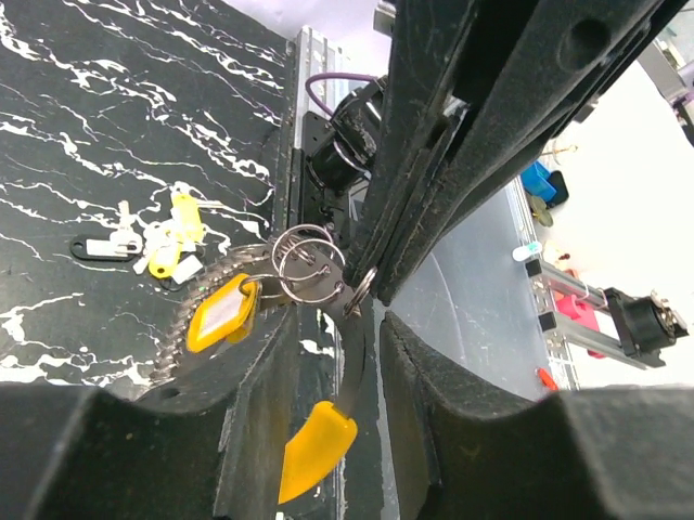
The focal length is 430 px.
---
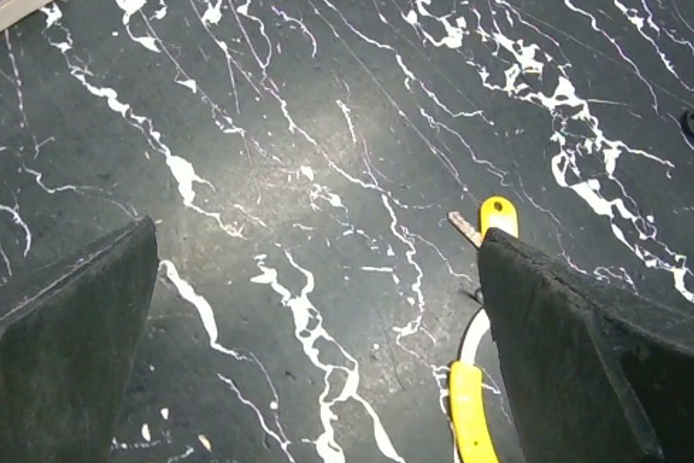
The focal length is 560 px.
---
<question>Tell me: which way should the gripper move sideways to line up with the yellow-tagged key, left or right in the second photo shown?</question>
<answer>right</answer>
